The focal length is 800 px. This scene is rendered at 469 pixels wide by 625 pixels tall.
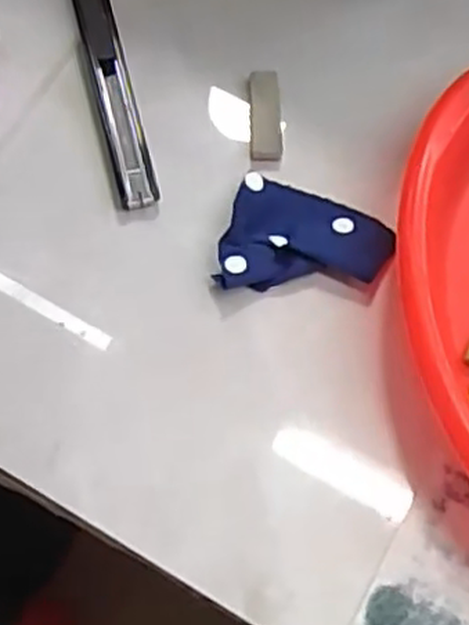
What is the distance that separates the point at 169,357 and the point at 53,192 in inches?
3.10

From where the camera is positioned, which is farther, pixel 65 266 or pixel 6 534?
pixel 6 534

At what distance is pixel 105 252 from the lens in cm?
30.1

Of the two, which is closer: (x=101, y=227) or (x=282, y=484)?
(x=282, y=484)

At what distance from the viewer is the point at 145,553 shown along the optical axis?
0.866 ft

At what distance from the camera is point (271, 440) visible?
0.276 meters

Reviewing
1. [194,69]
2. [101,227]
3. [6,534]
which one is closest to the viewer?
[101,227]

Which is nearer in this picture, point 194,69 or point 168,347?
point 168,347

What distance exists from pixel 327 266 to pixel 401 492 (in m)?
0.085

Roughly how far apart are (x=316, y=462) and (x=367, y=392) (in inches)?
1.28

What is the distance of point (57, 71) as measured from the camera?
32.3 centimetres

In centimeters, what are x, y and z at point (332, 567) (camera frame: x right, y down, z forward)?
(3.2, 8.4, 26.4)

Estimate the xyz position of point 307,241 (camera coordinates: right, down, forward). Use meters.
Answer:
(0.027, -0.026, 0.298)

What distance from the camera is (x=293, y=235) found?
0.981ft

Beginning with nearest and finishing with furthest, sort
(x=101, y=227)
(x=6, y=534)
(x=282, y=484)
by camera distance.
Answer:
(x=282, y=484)
(x=101, y=227)
(x=6, y=534)

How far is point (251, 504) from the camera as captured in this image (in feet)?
0.884

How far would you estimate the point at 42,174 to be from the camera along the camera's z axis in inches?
12.06

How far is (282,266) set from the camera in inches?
11.61

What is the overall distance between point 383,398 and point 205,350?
0.216 ft

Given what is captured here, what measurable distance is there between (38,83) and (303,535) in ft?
0.665

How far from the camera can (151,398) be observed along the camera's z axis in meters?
0.284

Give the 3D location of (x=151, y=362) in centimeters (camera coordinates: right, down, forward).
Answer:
(-3.0, 1.8, 28.9)

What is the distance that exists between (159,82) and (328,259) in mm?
105
